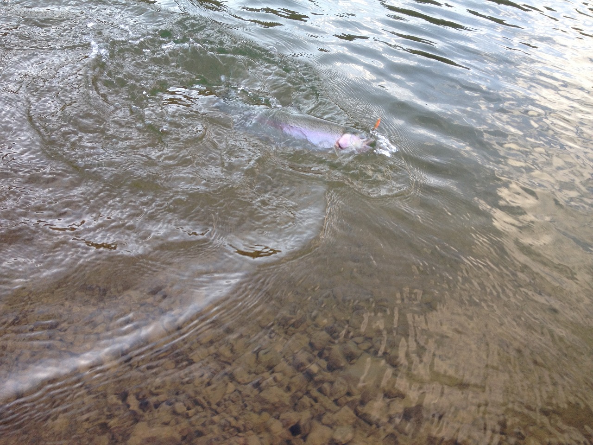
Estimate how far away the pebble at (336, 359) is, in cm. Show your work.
Endpoints: (337, 345), (336, 369)
Actual span ~ 13.4 cm
Span in pixels = sqrt((337 - 336)**2 + (369 - 345)**2) = 24 px
Focal length ~ 390 px
Depth = focal length * actual span / span in pixels = 390 * 13.4 / 24 = 217.8 cm
